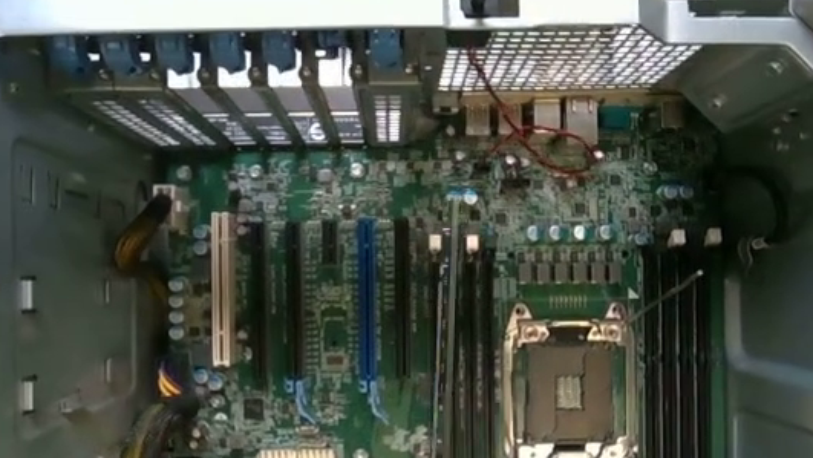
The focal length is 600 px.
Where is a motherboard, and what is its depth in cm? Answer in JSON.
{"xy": [443, 311], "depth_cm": 34.8}
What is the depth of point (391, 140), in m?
0.34
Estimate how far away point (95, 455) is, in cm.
28.0
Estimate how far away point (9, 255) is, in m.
0.22
